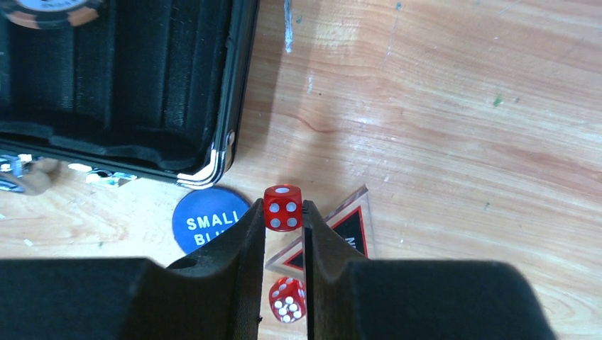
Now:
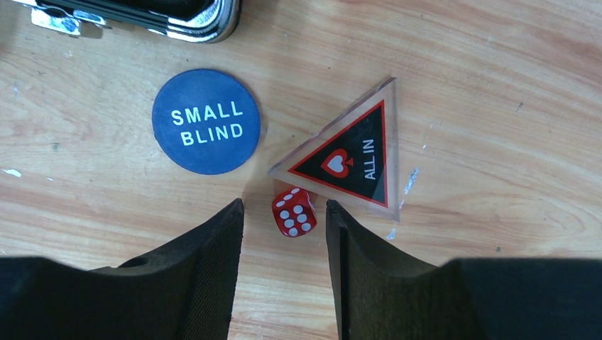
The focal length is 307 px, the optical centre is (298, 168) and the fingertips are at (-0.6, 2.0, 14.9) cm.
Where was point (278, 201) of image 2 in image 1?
[274, 291]
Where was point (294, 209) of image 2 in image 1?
[287, 300]
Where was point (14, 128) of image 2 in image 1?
[72, 232]
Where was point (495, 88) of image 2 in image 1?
[461, 191]
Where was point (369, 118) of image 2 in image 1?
[349, 221]
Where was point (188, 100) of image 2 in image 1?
[199, 210]
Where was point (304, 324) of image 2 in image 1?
out of view
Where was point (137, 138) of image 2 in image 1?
[161, 238]
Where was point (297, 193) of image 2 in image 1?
[290, 284]
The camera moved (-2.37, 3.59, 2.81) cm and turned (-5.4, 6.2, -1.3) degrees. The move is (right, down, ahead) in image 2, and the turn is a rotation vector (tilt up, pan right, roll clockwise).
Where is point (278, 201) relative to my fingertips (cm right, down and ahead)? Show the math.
In image 1: (274, 291)
Lens distortion: small
Without the rotation = (274, 291) rotated by (5.4, -6.2, 1.3) degrees = (239, 259)
Parallax in y = 259 − 201 = 58 px
Pixels from centre = 259 − 168 = 91 px
Depth = (focal length × move down − pixels from centre × move ahead) ÷ parallax = (307 × 3.59 − 91 × 2.81) ÷ 58 = (1102.13 − 255.71) ÷ 58 = 846.42 ÷ 58 = 14.6 cm
Right of the camera = (x − centre x) × depth ÷ focal length = (278 − 298) × 14.6 ÷ 307 = -1.0 cm
Down from the camera = (y − centre y) × depth ÷ focal length = (201 − 168) × 14.6 ÷ 307 = 1.6 cm
From the fingertips = (right, down, depth) − fingertips = (-1.0, 1.6, 14.6) − (-0.6, 2.0, 14.9) = (-0.4, -0.4, -0.3) cm
If I closed now, would that point be between the fingertips? yes
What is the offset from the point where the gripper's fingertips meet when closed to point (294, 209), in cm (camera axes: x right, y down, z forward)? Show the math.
In image 1: (287, 300)
Lens distortion: small
Without the rotation = (287, 300) rotated by (5.4, -6.2, 1.3) degrees = (252, 267)
Parallax in y = 267 − 209 = 58 px
Pixels from centre = 267 − 168 = 99 px
Depth = (focal length × move down − pixels from centre × move ahead) ÷ parallax = (307 × 3.59 − 99 × 2.81) ÷ 58 = (1102.13 − 278.19) ÷ 58 = 823.94 ÷ 58 = 14.2 cm
Right of the camera = (x − centre x) × depth ÷ focal length = (294 − 298) × 14.2 ÷ 307 = -0.2 cm
Down from the camera = (y − centre y) × depth ÷ focal length = (209 − 168) × 14.2 ÷ 307 = 1.9 cm
From the fingertips = (right, down, depth) − fingertips = (-0.2, 1.9, 14.2) − (-0.6, 2.0, 14.9) = (0.4, -0.1, -0.7) cm
If I closed now, would that point be between the fingertips? yes
